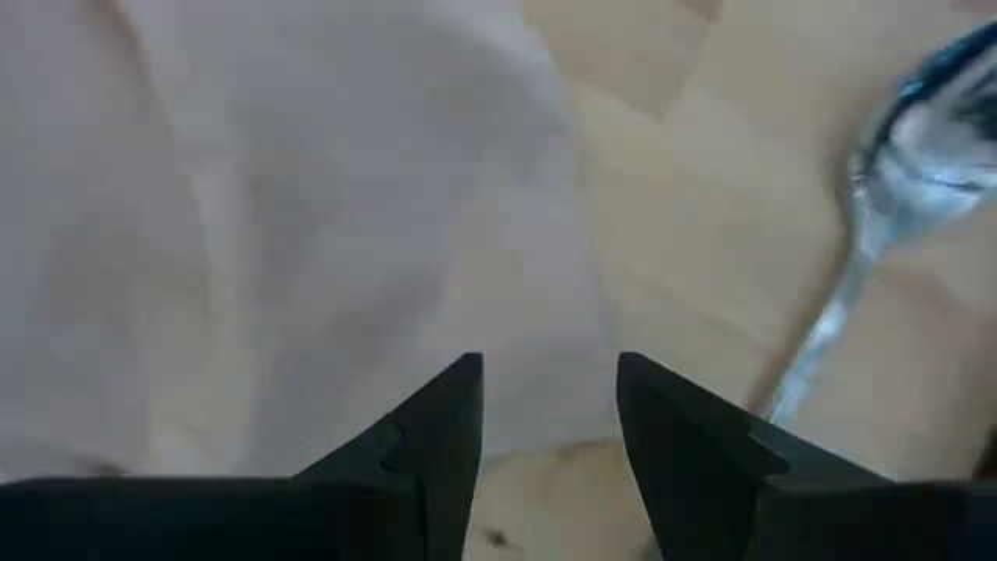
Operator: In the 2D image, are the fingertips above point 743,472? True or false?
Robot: true
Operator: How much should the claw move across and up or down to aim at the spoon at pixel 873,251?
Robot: right by 98 mm and up by 13 mm
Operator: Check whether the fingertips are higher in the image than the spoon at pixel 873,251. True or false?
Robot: false
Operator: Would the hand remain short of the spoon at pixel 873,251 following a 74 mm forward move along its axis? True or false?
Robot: false
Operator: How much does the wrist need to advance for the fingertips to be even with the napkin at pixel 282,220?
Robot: roughly 47 mm
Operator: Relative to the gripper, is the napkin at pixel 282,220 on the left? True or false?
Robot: true
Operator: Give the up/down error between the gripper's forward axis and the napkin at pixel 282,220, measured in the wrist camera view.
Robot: up by 21 mm
